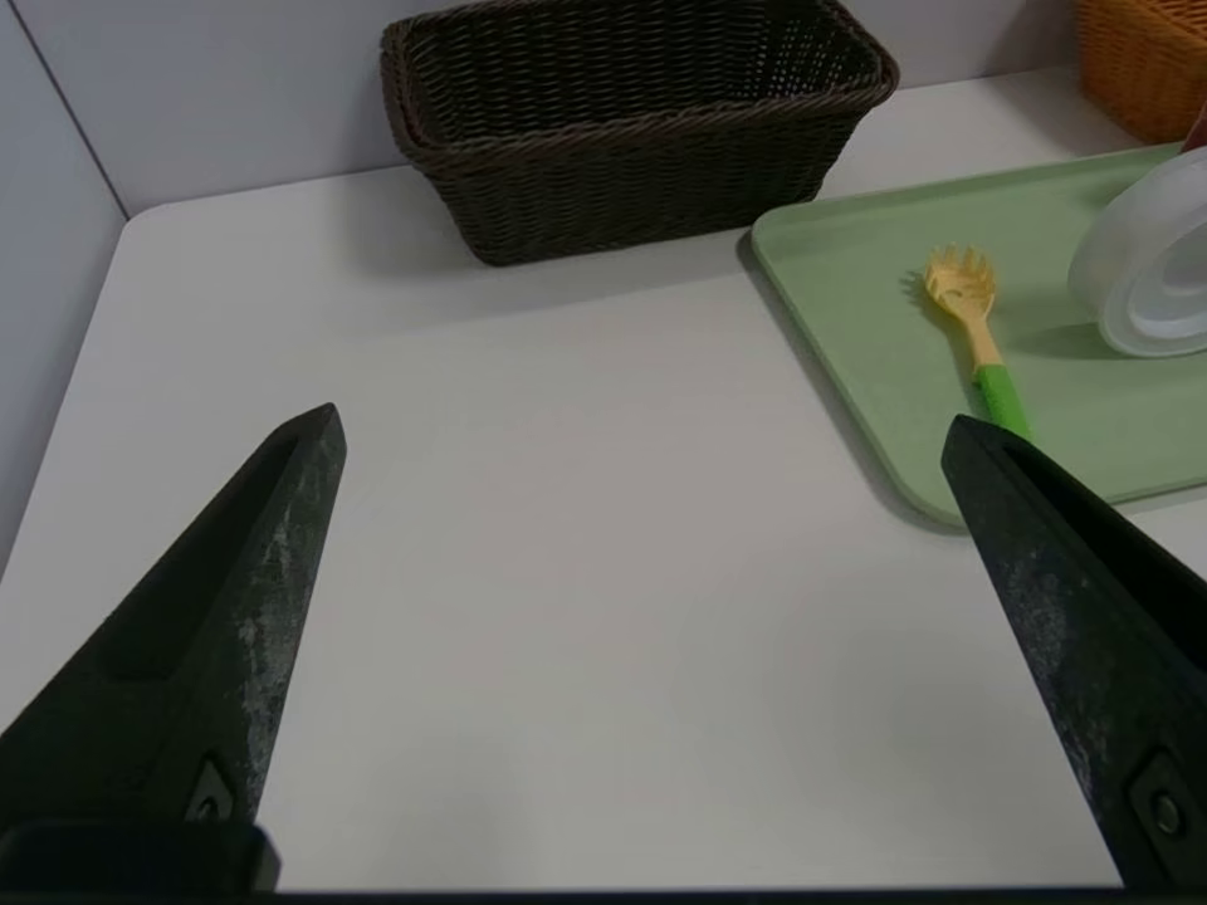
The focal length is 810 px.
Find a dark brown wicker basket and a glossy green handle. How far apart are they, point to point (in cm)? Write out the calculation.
Dark brown wicker basket: pixel (614, 123), depth ≈ 43.9 cm
Glossy green handle: pixel (993, 378), depth ≈ 41.1 cm
Offset across the image ≈ 23.9 cm
Depth offset = 43.9 - 41.1 = 2.8 cm
Distance = √(offset across the image² + depth offset²) = √(23.9² + 2.8²) = 24.1 cm
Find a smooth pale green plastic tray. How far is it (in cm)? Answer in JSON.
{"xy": [1156, 425], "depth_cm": 40.1}
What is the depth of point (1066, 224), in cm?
51.7
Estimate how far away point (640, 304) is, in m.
0.494
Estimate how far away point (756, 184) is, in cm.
50.8
